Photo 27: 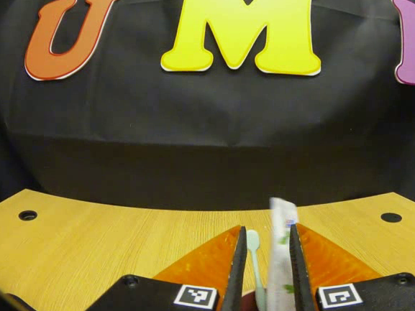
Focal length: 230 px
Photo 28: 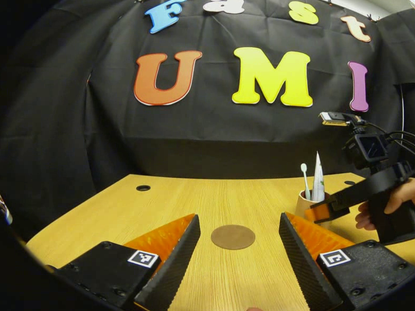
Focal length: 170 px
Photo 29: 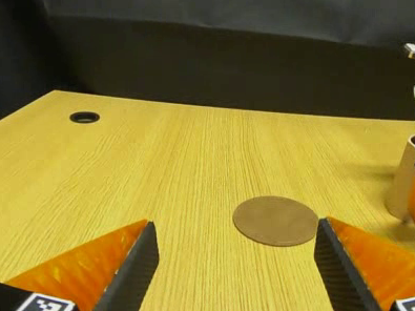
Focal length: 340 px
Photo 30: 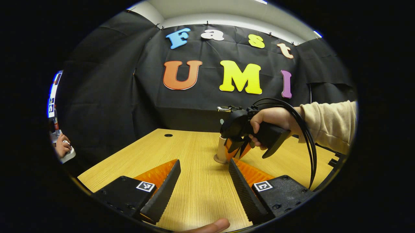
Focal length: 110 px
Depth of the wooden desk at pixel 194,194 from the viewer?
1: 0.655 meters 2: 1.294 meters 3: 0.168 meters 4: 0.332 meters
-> 3
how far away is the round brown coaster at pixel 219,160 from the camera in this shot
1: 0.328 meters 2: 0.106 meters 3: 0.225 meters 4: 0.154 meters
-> 1
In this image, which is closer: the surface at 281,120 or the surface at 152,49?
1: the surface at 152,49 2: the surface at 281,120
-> 2
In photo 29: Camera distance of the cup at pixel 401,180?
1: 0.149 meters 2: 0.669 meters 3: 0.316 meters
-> 3
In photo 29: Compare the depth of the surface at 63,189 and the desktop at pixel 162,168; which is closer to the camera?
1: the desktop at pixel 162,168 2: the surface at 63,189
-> 2
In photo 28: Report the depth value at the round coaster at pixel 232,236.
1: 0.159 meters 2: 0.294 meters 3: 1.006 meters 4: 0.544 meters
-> 2
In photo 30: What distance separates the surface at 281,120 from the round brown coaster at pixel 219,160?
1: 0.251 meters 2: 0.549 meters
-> 1
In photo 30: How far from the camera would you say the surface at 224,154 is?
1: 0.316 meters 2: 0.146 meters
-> 1
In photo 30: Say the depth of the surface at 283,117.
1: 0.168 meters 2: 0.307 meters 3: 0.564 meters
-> 1
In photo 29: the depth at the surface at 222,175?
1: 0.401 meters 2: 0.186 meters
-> 1
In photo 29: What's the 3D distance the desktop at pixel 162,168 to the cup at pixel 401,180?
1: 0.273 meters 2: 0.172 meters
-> 1
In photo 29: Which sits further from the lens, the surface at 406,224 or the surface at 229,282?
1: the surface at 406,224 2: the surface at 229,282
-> 1
